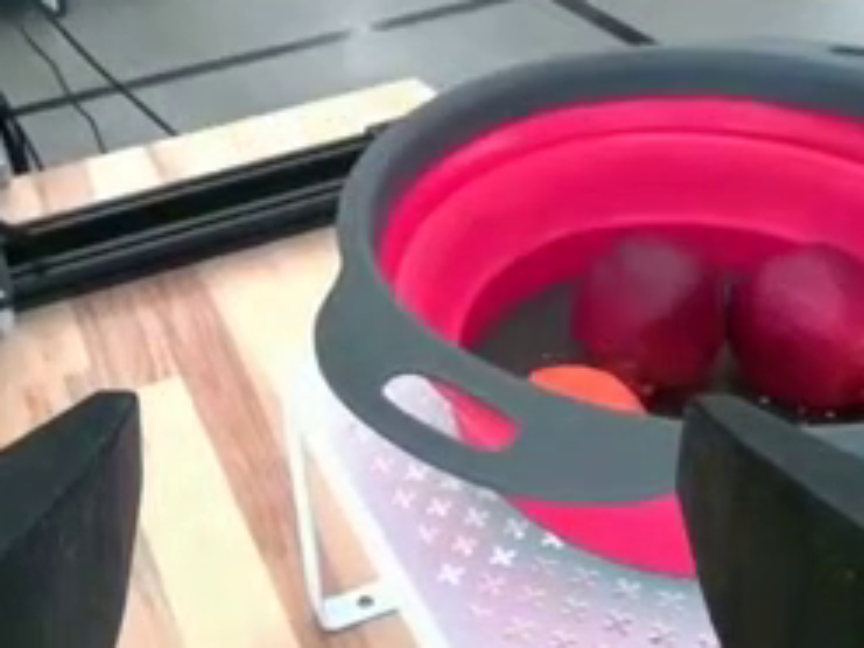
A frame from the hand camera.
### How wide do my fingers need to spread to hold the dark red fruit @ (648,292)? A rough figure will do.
Roughly 5 cm.

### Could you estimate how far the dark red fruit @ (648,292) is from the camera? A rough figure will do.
About 35 cm.

